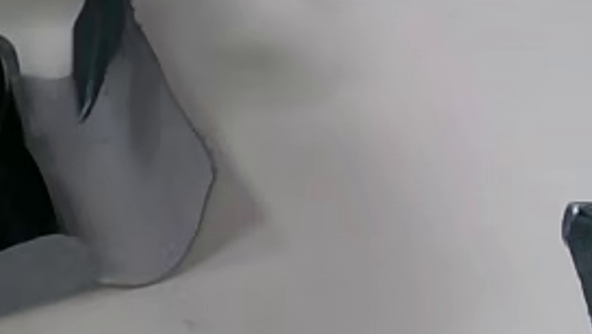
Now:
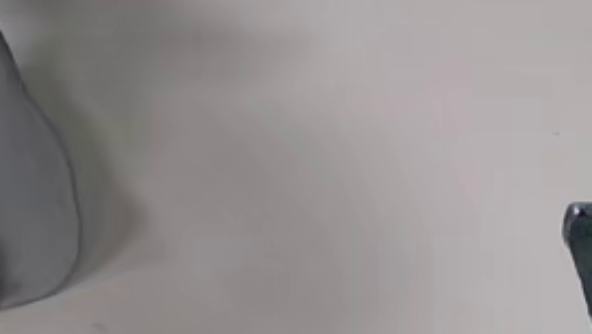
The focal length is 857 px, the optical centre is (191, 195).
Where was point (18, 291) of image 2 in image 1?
[118, 277]
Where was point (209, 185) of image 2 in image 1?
[292, 188]
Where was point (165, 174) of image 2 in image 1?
[251, 176]
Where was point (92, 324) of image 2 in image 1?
[182, 313]
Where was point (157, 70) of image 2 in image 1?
[243, 75]
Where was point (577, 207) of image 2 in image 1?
on the gripper
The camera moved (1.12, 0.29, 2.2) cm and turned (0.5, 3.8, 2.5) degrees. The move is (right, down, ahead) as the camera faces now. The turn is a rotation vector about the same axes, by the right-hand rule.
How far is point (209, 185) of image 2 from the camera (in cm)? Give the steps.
Same point in image 1: (292, 188)
Lens distortion: small
Corrected for the turn = (292, 188) rotated by (-0.5, -3.8, -2.5) degrees = (235, 192)
Shift in x = 235 - 209 = 26 px
Pixels from centre = 235 - 191 = 44 px
Depth = (focal length * move right - pixels from centre * move ahead) / shift = (857 * 1.12 - 44 * 2.2) / 26 = (959.84 - 96.8) / 26 = 863.04 / 26 = 33.2 cm
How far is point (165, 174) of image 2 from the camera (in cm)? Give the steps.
Same point in image 1: (251, 176)
Lens distortion: small
Corrected for the turn = (251, 176) rotated by (-0.5, -3.8, -2.5) degrees = (193, 182)
Shift in x = 193 - 165 = 28 px
Pixels from centre = 193 - 191 = 2 px
Depth = (focal length * move right - pixels from centre * move ahead) / shift = (857 * 1.12 - 2 * 2.2) / 28 = (959.84 - 4.4) / 28 = 955.44 / 28 = 34.1 cm
